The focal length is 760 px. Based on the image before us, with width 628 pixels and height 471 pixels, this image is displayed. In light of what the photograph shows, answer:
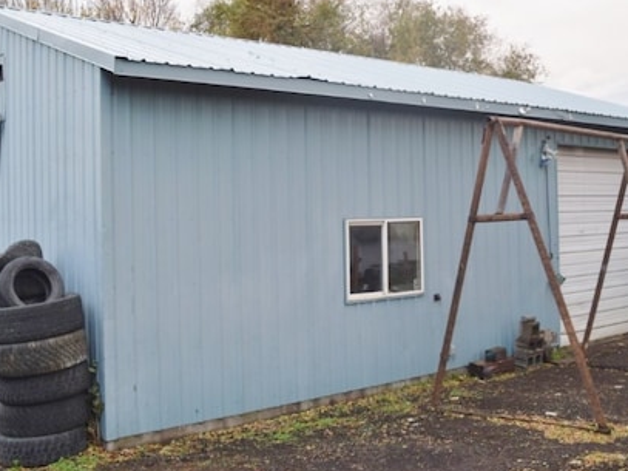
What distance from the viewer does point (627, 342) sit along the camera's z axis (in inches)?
441

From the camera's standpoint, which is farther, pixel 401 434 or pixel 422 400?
pixel 422 400

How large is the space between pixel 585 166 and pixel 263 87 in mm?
6095

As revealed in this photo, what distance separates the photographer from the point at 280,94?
23.5 feet

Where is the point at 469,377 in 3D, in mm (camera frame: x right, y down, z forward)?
(1779, 1616, 8803)

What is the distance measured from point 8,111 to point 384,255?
415 cm

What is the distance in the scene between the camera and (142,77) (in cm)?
615

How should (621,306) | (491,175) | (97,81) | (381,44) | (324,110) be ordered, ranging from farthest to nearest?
(381,44) > (621,306) > (491,175) > (324,110) > (97,81)

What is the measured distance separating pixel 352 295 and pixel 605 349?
465 centimetres

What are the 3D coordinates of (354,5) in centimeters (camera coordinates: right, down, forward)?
(164, -939, 3077)

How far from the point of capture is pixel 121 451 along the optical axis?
6.05m

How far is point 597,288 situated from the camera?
9181 mm

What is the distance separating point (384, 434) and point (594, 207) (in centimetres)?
613

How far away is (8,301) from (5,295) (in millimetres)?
55

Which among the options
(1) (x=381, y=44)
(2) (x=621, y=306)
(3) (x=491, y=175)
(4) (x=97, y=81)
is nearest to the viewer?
(4) (x=97, y=81)

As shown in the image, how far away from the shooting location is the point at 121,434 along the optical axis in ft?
20.0

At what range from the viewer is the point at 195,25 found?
94.1 ft

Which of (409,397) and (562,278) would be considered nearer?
(409,397)

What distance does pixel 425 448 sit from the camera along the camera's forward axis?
19.9 ft

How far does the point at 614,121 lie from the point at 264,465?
7516mm

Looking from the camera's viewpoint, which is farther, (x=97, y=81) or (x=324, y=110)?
(x=324, y=110)

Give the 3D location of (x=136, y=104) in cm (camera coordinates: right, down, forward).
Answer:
(-146, -108, 623)

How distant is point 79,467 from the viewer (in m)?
5.68
